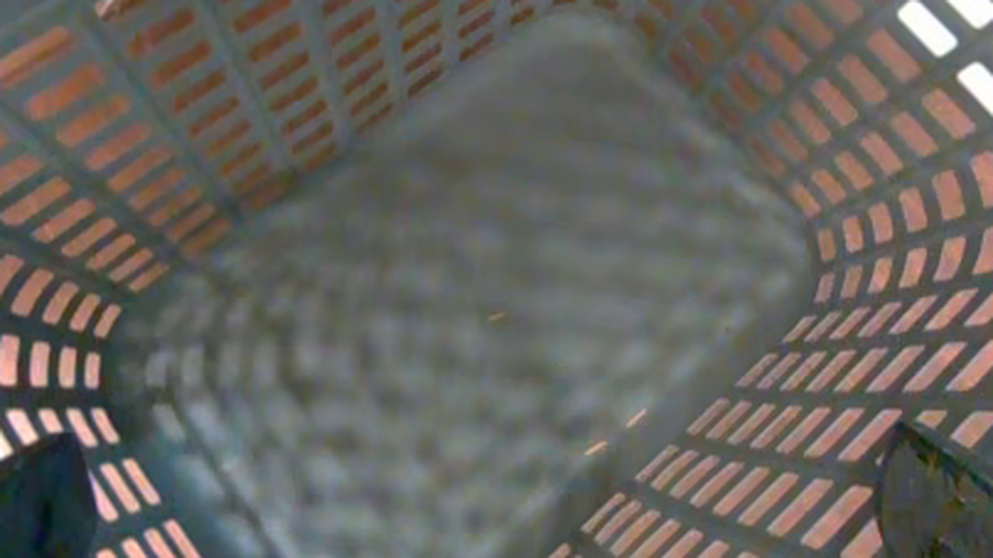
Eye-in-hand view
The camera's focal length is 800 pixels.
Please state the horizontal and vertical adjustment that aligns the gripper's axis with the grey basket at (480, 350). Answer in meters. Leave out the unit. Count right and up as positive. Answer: (-0.006, -0.196)
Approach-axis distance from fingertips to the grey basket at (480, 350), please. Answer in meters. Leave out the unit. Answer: 0.281
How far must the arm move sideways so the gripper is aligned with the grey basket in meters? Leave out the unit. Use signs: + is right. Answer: -0.006
